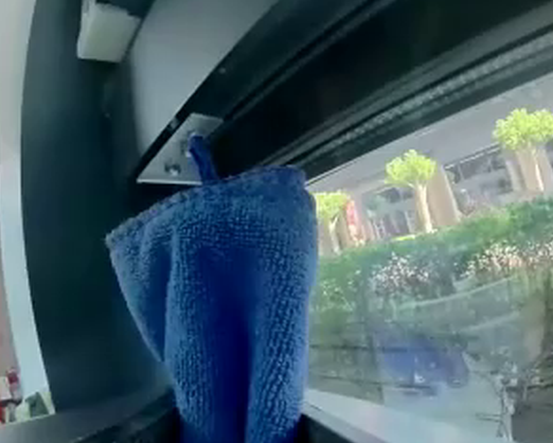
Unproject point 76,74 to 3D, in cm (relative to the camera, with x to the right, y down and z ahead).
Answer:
(-10.8, -8.5, 12.9)

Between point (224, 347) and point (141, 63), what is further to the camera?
point (141, 63)

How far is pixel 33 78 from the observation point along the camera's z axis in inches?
4.36

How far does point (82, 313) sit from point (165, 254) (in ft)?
0.231

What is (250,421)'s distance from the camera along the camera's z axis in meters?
0.069

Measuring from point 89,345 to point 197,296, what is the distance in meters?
0.081

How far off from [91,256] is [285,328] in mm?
103

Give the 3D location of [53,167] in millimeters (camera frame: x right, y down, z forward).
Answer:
(-107, -29, 114)

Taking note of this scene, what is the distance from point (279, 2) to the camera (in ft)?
0.193

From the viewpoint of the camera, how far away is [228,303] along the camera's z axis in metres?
0.074

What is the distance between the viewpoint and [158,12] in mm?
101

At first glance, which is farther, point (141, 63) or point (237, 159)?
point (237, 159)

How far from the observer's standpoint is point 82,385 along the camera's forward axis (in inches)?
3.88

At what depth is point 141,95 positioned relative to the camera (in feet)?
0.361

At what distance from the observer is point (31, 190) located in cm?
10.4

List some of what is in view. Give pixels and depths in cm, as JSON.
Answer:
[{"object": "cloth", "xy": [224, 360], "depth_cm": 7.0}]

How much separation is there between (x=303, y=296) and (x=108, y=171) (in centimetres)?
12.0

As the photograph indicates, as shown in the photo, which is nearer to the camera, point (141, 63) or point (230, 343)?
point (230, 343)
